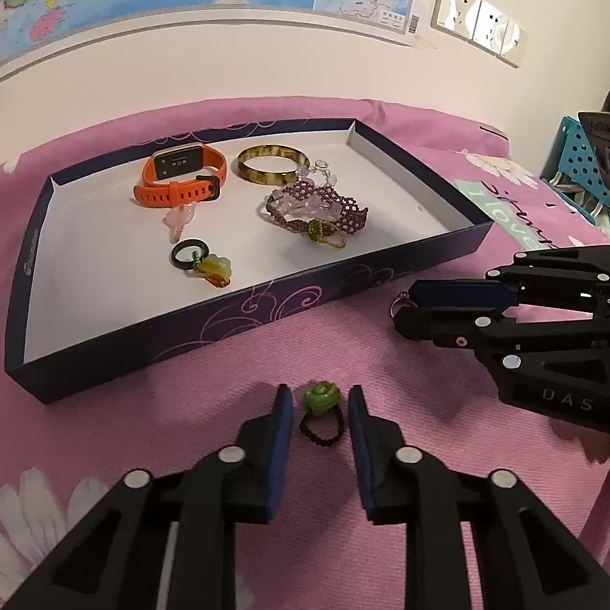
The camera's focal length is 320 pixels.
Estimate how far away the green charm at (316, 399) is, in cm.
13.3
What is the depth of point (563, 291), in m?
0.123
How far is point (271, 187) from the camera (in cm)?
22.2
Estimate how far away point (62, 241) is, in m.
0.158
